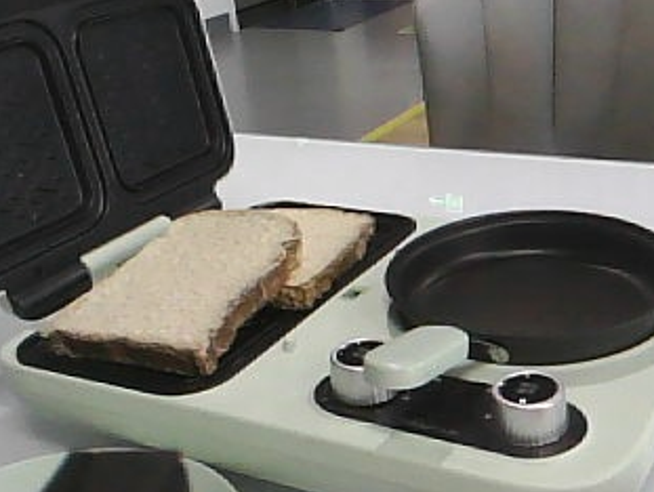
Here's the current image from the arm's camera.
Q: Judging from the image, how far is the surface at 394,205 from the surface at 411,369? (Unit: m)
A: 0.469 m
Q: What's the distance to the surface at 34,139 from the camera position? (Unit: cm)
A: 63.1 cm
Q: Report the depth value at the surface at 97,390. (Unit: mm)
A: 541 mm
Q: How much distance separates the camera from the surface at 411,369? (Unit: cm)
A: 43.6 cm
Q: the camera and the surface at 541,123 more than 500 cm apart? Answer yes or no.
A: no
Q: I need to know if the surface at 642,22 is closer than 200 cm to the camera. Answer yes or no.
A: yes
